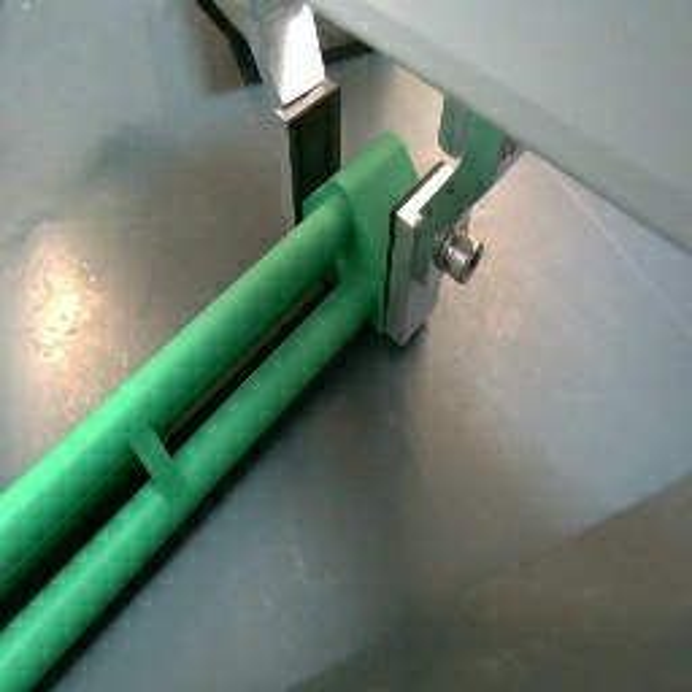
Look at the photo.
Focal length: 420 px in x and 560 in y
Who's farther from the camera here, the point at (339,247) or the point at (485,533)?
the point at (339,247)
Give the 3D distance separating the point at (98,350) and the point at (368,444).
9.5 centimetres
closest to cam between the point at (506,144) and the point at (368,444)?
the point at (506,144)
